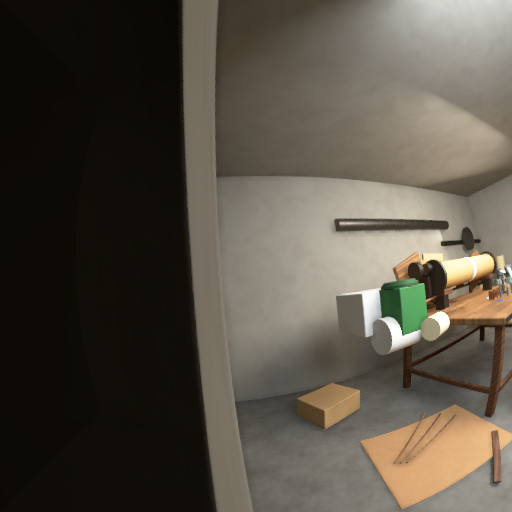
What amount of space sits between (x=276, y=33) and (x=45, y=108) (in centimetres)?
160.2

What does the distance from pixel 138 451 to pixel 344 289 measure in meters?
2.941

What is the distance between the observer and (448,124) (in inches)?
65.51

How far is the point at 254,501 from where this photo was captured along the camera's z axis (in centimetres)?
79.8

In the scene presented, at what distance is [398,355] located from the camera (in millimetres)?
2773

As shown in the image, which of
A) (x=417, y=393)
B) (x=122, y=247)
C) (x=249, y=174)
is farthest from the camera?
(x=249, y=174)

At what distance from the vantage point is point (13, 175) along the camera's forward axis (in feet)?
0.294

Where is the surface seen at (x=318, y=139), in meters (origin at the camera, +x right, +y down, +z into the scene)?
(0.680, -1.267, 2.215)

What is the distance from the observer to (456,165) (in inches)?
98.46

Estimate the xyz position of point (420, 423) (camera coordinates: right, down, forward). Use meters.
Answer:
(1.354, 1.379, 1.180)

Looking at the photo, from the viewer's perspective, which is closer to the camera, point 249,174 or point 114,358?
point 114,358

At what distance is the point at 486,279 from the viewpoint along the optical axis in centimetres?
202.8

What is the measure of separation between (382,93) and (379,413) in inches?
115.27

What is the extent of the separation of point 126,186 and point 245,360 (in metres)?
2.555

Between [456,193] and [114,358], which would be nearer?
[114,358]

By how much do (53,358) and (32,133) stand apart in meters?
0.184

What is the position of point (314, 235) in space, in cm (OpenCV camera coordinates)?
(76.0, -26.6, 291.0)

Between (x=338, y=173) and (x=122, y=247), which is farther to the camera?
(x=338, y=173)

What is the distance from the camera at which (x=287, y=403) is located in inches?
87.21

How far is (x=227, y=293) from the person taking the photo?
2.620m

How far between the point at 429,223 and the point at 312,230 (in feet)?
7.461

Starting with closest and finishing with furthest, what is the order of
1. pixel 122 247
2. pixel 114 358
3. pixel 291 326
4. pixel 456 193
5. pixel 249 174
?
pixel 114 358, pixel 122 247, pixel 291 326, pixel 249 174, pixel 456 193

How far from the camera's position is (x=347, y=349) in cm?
268.9
